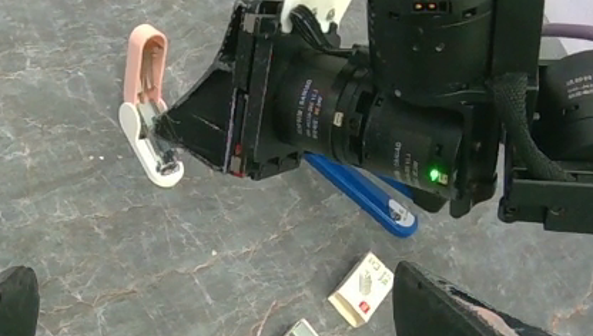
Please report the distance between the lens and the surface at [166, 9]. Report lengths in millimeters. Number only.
529
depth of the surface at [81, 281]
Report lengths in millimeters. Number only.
369
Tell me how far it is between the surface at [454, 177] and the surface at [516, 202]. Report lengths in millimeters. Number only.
30
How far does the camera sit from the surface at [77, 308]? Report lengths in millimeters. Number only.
359
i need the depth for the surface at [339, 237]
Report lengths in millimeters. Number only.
505
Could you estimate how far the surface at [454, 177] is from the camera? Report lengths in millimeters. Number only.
301
